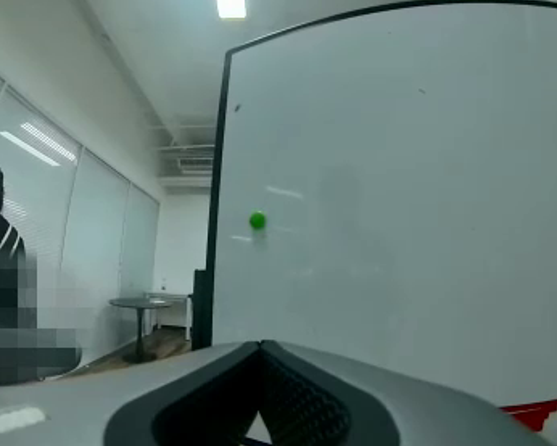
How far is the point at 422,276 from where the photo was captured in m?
0.33

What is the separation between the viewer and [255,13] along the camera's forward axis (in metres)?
1.80

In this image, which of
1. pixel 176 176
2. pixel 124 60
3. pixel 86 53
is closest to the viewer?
pixel 86 53

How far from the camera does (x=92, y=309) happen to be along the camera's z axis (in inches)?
88.75

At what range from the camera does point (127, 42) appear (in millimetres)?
1981

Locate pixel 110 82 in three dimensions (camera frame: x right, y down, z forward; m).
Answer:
(-2.083, -1.776, 2.392)

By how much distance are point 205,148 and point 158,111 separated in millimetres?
972

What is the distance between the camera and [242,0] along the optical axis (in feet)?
4.16

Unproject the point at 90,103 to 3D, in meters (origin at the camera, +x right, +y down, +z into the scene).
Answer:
(-2.097, -1.362, 2.132)

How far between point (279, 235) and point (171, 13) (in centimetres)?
260.8

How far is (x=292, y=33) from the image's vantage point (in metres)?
0.51

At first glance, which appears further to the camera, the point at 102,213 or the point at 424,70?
the point at 102,213

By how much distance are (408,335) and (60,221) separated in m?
2.79

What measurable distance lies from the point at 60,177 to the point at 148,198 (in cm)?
187.6

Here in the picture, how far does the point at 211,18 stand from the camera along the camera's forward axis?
1.85 metres

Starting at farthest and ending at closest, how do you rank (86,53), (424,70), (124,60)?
(124,60) → (86,53) → (424,70)

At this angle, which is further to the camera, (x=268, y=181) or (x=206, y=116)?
(x=206, y=116)

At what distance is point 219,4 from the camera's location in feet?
4.21

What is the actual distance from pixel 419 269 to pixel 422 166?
0.16 meters

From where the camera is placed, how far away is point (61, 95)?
5.600 ft

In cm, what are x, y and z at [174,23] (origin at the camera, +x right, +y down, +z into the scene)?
(-98.5, -197.0, 185.7)

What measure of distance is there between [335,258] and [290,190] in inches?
5.59

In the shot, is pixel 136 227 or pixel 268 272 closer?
pixel 268 272
